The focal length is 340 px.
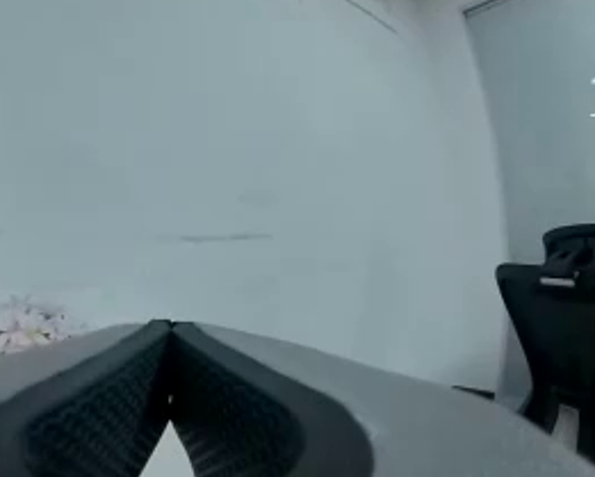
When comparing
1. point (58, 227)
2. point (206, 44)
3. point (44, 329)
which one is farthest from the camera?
point (206, 44)

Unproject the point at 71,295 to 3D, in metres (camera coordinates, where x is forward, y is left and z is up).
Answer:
(0.594, 0.430, -0.133)

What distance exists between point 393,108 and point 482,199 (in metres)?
0.778

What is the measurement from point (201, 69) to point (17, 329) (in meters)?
0.745

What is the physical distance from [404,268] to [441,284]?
1.485 ft

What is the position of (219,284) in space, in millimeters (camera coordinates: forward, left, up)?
(868, 188, -118)

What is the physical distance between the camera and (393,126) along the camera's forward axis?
1574 mm

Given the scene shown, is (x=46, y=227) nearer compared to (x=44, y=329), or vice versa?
(x=44, y=329)

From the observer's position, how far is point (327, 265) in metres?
1.182

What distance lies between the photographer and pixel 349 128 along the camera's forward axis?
1.308 m

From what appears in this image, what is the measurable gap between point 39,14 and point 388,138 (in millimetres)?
1404

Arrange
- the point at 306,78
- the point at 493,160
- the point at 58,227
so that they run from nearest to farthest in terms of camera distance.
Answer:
the point at 58,227 < the point at 306,78 < the point at 493,160

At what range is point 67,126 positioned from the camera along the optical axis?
56.4 centimetres

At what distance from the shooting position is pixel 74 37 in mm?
553

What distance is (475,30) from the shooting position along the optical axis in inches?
74.54

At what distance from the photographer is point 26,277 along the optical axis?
0.522 m

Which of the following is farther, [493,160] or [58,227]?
[493,160]

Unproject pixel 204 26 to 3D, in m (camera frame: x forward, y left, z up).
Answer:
(0.816, 0.227, 0.582)

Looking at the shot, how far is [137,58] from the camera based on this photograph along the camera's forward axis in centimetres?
67.4

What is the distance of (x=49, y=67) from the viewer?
20.45 inches

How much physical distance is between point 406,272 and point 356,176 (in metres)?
0.537

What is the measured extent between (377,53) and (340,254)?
3.199 feet

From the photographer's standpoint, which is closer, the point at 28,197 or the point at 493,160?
the point at 28,197
